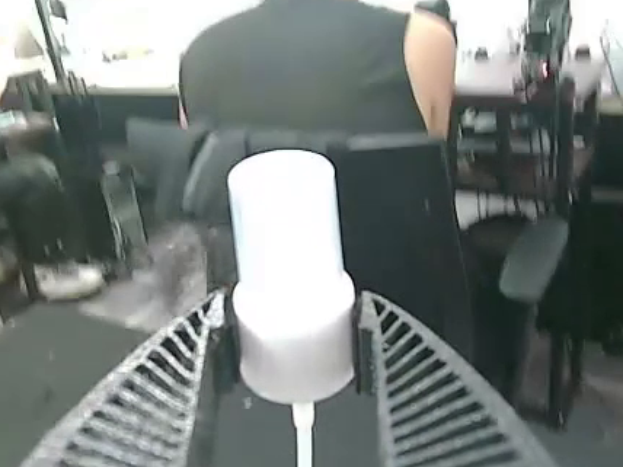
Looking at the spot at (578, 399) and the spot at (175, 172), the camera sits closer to the spot at (175, 172).
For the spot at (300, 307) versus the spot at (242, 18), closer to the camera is the spot at (300, 307).
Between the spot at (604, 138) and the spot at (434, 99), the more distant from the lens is the spot at (604, 138).
